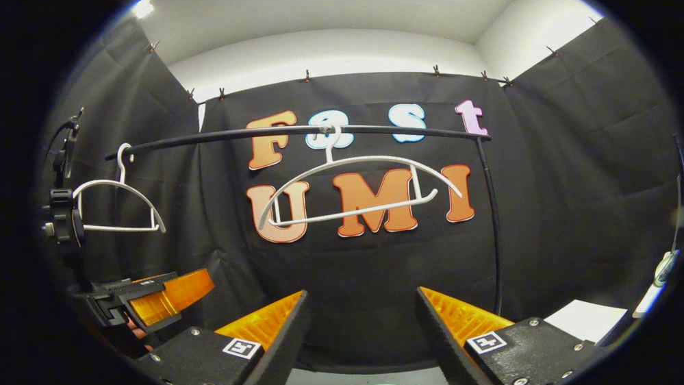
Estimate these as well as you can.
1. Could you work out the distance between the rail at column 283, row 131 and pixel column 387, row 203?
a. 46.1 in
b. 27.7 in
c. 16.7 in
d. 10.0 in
b. 27.7 in
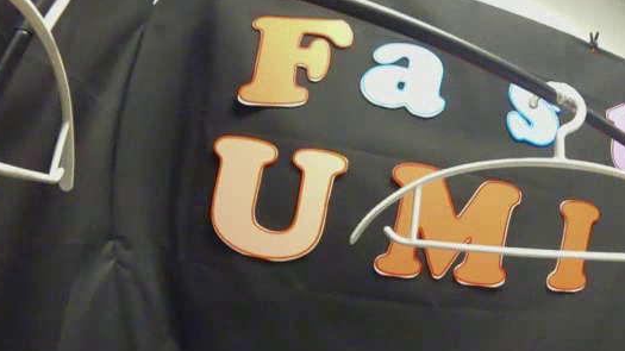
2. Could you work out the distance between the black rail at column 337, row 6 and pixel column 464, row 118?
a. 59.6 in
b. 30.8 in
b. 30.8 in
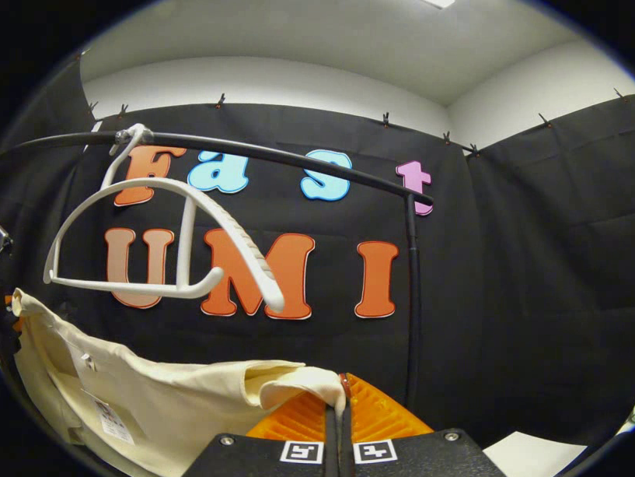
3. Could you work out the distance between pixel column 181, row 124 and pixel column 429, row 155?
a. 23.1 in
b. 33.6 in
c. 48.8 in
c. 48.8 in
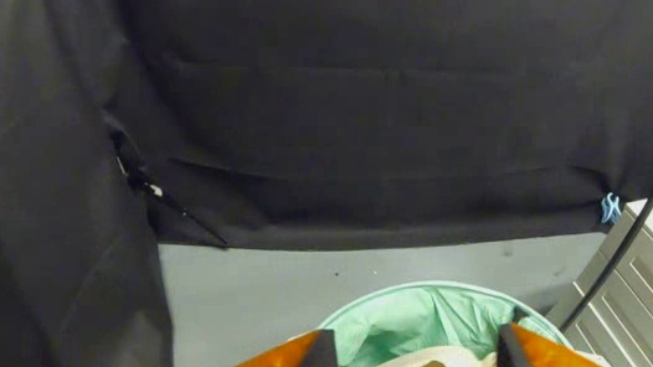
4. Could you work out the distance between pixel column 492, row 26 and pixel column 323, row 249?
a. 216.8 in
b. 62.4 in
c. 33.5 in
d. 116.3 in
c. 33.5 in
